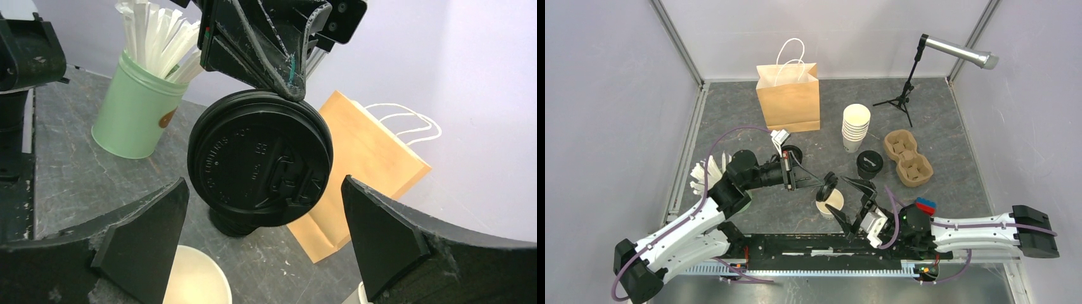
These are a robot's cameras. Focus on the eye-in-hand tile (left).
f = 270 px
* **gap fingertips the lid seen at [260, 155]:** 0.016m
